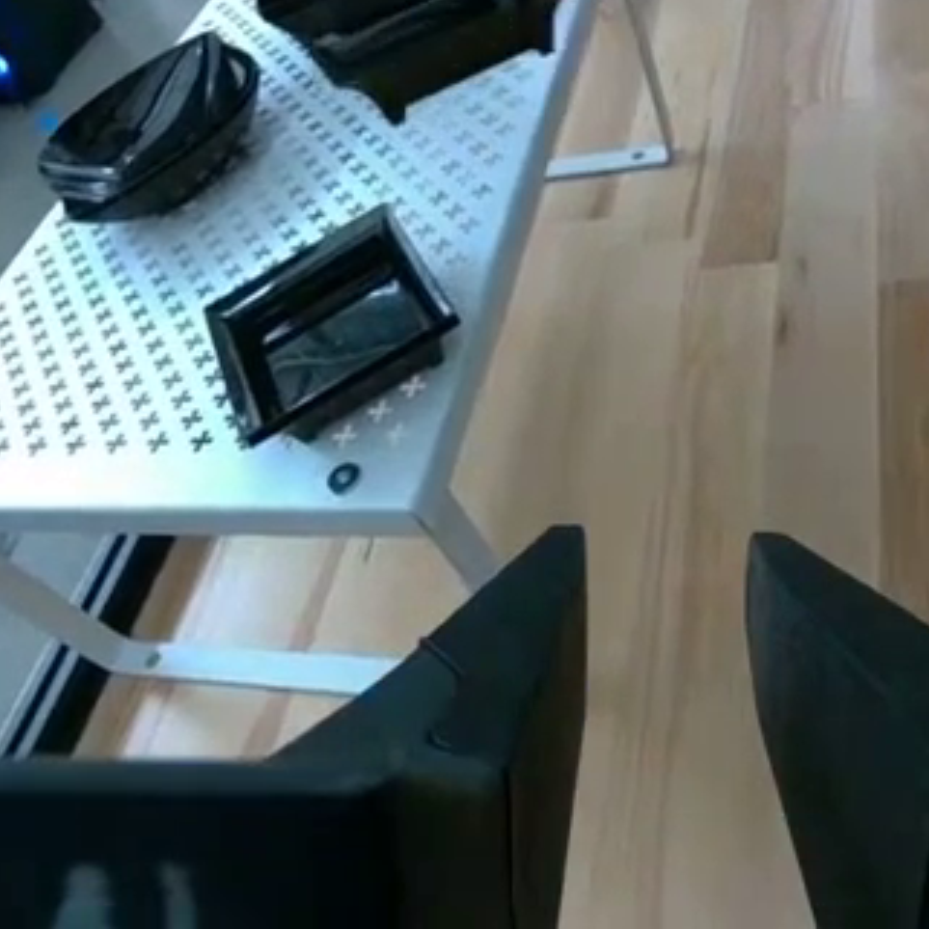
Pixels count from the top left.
What's the straight-line gap from fingertip to the small square black plate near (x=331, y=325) in centimetres? Answer: 19.4 centimetres
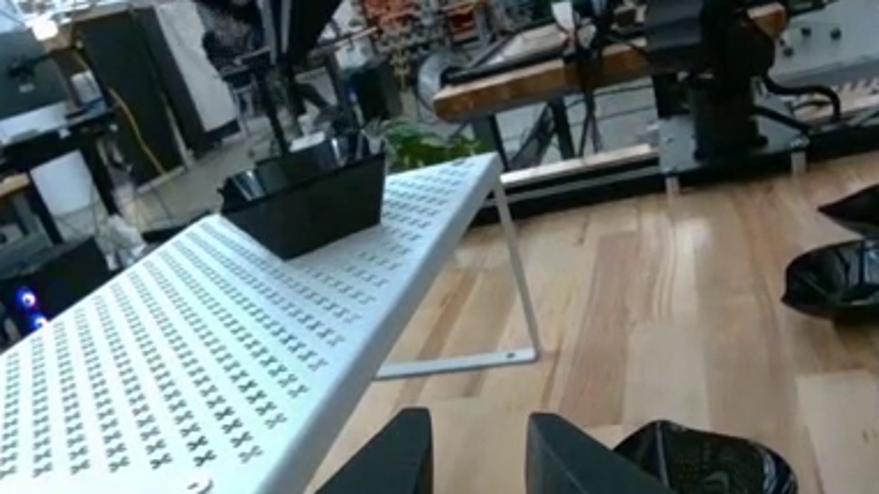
What's the straight-line gap from fingertip to the glossy black wavy-edged mini plate near (x=870, y=278) in centimetres? Answer: 40.1 centimetres
